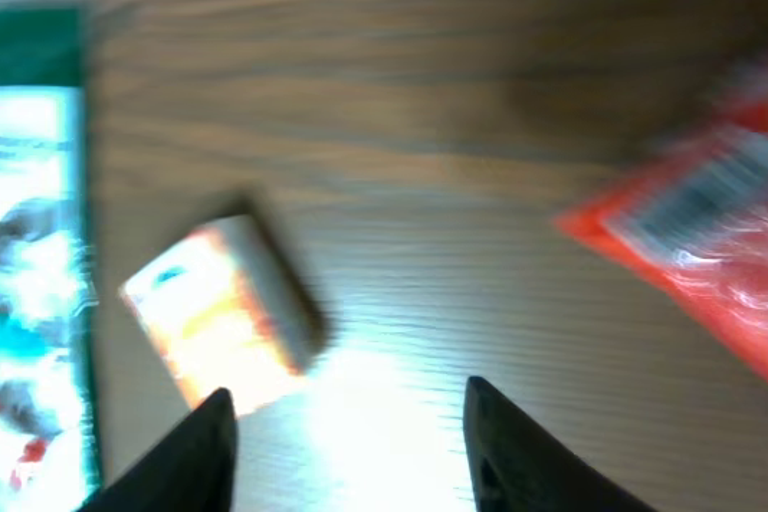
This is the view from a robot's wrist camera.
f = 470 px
Operator: Is the barcode seen at column 748, row 176 to your left, gripper-wise? Yes or no?
Robot: No
Operator: Is the barcode seen at column 748, row 176 higher or lower than the gripper's aim point in the wrist camera, and by what distance? Answer in a sentence.
Robot: I'd say 3.7 centimeters up.
Operator: Tool tip moves 7 centimeters along its heading. Still short of the barcode seen at column 748, row 176 afterwards? Yes or no?
Robot: No
